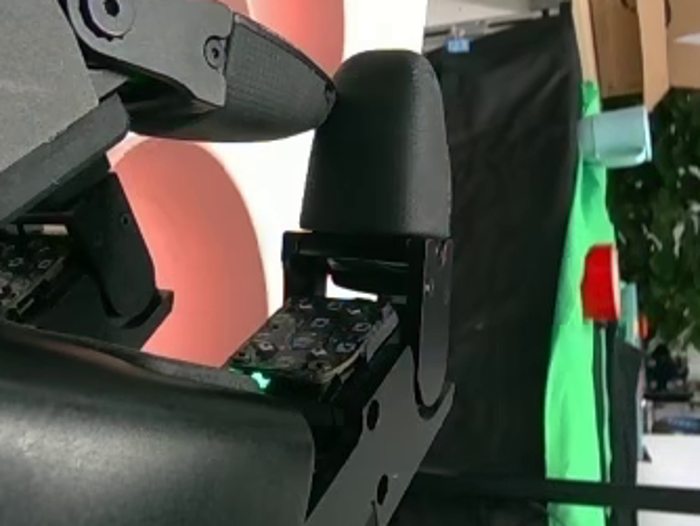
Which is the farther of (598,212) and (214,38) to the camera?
(598,212)

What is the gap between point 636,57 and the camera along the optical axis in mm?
2103

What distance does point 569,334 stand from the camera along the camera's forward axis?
0.911 m

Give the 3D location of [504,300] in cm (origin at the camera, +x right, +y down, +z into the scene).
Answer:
(17.4, 4.2, 94.8)

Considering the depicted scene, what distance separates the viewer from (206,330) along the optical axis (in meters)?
0.326

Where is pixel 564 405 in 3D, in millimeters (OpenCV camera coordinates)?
(223, 148, 874)

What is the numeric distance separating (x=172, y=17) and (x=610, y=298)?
0.927m

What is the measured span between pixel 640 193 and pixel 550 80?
2.686 meters

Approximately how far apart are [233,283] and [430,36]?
0.976 meters

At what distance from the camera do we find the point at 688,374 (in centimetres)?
450.3

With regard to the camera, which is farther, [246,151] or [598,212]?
[598,212]

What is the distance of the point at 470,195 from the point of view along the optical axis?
104.9 cm

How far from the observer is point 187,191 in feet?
0.983

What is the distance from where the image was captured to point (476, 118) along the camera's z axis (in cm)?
109.7

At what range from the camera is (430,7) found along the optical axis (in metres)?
2.047

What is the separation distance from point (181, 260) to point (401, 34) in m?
0.451

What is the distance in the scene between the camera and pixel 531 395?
2.878 ft

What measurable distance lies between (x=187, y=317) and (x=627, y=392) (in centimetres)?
117.4

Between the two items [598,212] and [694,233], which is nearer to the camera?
[598,212]

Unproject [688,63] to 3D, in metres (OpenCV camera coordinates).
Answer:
(0.904, -0.533, 2.202)

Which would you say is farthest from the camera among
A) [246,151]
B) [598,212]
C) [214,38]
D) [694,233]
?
[694,233]

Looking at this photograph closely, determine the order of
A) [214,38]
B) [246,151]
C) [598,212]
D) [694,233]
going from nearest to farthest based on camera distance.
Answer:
[214,38], [246,151], [598,212], [694,233]

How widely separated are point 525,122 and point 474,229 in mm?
173
